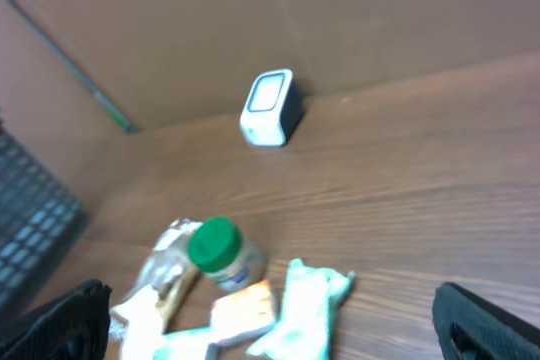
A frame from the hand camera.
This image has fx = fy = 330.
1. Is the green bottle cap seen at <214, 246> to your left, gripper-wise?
yes
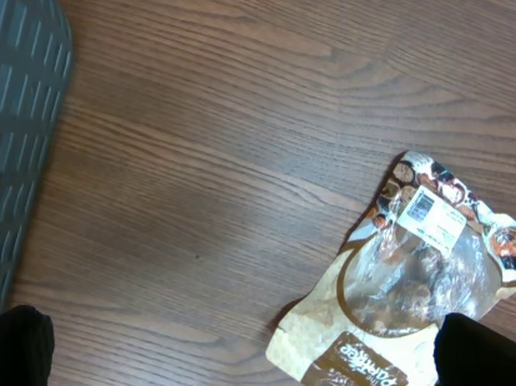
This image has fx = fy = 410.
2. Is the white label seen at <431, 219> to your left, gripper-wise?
no
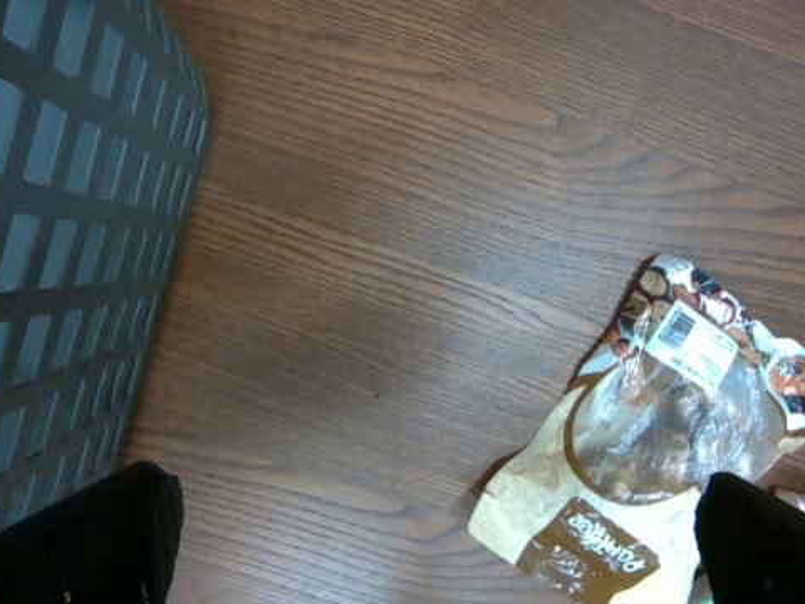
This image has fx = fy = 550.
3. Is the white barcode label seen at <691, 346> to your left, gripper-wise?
no
